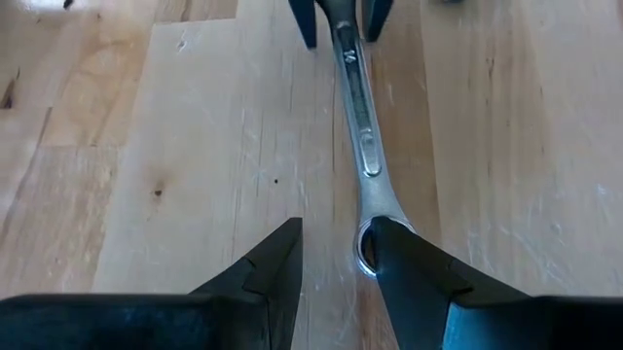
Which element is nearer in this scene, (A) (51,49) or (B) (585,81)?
(B) (585,81)

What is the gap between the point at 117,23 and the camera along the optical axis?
12.3 centimetres

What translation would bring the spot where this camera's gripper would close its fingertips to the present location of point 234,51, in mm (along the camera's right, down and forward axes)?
(-38, -63, 0)

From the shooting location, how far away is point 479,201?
8.9 cm

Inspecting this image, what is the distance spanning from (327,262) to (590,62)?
0.100 m

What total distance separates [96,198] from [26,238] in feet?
0.095

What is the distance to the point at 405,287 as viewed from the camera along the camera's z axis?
0.078m

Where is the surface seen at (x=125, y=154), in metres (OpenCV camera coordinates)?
(-0.061, -0.008, 0.101)

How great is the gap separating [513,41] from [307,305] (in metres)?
0.103

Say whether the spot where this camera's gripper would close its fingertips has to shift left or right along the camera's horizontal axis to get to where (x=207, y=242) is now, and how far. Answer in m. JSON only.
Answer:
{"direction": "left", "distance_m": 0.041}

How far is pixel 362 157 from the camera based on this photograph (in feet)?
0.309

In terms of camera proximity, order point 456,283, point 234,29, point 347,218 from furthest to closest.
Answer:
point 234,29 → point 347,218 → point 456,283

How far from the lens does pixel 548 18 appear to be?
3.93 inches

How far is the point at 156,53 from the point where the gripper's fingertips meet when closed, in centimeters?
9.4

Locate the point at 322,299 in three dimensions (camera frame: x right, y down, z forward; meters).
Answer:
(0.002, 0.033, 0.085)

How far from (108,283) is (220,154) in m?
0.051

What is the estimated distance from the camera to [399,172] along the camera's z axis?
0.093 m

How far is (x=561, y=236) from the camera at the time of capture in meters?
0.085

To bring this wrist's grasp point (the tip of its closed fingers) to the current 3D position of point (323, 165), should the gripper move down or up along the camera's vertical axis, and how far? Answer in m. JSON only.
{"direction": "up", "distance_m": 0.022}

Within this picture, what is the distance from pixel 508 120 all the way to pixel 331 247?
0.065m

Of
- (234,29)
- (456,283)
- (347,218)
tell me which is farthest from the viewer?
(234,29)

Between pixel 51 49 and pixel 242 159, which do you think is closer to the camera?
pixel 242 159

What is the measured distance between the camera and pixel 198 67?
0.360 feet

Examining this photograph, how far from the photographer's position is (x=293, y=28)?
110 millimetres

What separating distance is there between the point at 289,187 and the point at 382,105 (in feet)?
0.127

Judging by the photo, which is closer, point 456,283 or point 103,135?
point 456,283

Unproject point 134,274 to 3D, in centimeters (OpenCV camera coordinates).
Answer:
(-5.3, 2.9, 9.2)
